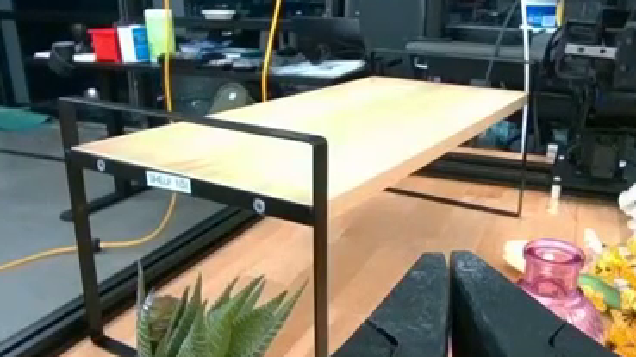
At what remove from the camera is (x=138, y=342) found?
261mm

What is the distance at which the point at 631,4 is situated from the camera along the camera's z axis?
21.12 inches

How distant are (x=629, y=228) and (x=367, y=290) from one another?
0.311m

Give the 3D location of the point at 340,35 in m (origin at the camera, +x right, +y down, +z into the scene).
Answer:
(0.103, -0.613, 2.404)

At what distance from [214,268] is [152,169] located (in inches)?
8.27

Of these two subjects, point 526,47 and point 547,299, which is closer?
point 547,299

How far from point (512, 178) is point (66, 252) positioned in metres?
2.297

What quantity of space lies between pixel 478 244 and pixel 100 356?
1.190 ft

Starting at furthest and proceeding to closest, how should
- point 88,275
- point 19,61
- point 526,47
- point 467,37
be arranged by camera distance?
point 19,61
point 467,37
point 526,47
point 88,275

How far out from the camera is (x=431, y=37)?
118.1 cm

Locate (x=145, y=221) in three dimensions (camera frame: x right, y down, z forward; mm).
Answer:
(-807, 205, 2750)

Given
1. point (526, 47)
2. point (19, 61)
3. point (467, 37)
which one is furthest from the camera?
point (19, 61)

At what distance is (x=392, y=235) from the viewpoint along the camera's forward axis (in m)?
0.593

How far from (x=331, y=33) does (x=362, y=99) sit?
1.946 meters

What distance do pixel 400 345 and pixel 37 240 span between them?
9.591ft

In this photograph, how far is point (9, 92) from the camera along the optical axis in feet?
14.565

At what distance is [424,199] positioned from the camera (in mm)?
696

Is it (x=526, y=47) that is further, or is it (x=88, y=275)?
(x=526, y=47)

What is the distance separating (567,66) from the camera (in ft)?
1.800

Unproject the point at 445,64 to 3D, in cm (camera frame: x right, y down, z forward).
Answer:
(26.5, -23.5, 113.0)

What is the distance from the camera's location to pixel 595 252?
0.505m

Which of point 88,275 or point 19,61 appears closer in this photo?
point 88,275

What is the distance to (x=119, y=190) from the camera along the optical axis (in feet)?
9.868
